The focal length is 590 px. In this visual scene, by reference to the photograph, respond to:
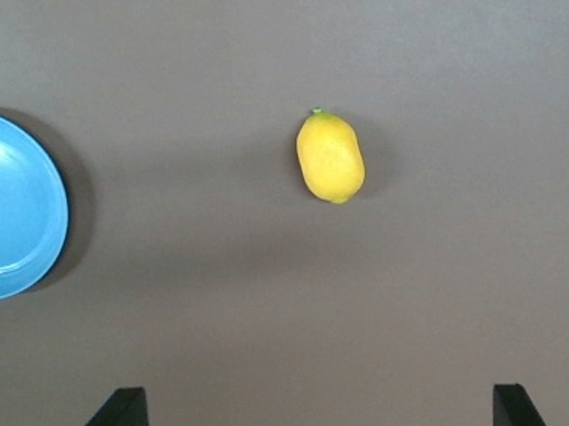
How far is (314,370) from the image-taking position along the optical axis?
2.163ft

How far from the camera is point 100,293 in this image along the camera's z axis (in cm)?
67.0

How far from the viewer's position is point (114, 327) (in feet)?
2.224

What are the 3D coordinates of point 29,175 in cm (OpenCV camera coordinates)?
(-25.9, -3.9, 63.4)

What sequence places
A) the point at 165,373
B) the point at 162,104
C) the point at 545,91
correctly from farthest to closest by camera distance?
the point at 165,373, the point at 162,104, the point at 545,91

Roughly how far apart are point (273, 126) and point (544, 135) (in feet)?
0.904

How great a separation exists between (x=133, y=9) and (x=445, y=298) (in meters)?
0.436

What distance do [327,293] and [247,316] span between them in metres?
0.091

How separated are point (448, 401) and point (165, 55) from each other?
0.479 m

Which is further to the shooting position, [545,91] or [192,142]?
[192,142]

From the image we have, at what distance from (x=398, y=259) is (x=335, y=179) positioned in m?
0.126

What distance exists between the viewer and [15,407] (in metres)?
0.719

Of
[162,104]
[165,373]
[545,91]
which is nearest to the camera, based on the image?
[545,91]

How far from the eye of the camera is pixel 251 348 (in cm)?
66.2

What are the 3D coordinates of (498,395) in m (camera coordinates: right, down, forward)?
(0.053, 0.046, 0.142)

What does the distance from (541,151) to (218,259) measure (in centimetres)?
35.5

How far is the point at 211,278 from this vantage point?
0.648m

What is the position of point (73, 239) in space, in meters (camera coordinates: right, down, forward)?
(-0.222, 0.027, 0.658)

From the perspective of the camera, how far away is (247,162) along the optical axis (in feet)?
2.008

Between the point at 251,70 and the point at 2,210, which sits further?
the point at 2,210

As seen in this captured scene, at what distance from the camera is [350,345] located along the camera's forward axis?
64.6 cm

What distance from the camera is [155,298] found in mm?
663

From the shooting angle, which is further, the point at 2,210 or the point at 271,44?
the point at 2,210
